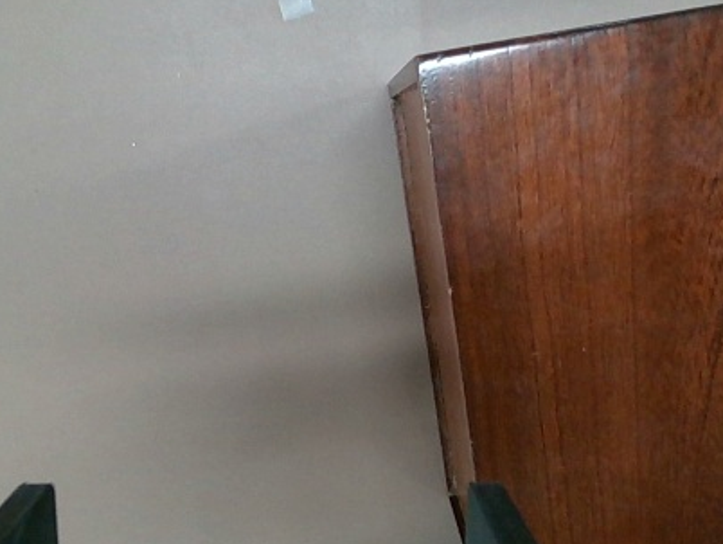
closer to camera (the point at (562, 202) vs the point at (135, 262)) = point at (562, 202)
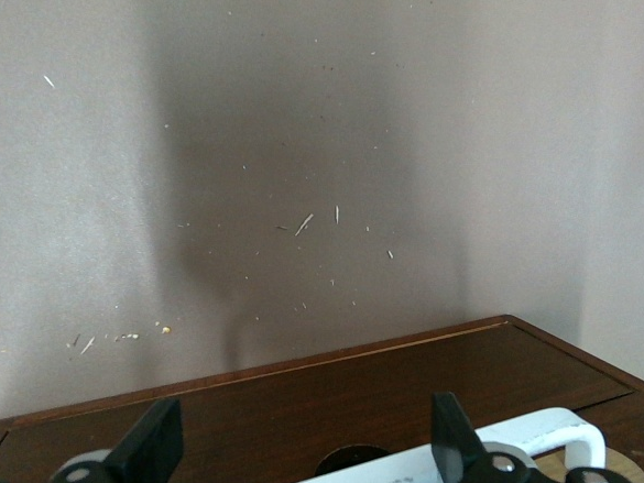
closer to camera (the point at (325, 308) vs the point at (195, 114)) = point at (195, 114)
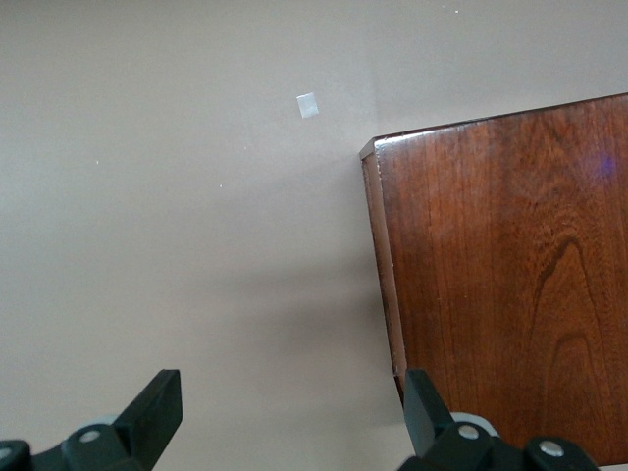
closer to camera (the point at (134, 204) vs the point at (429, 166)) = point at (429, 166)
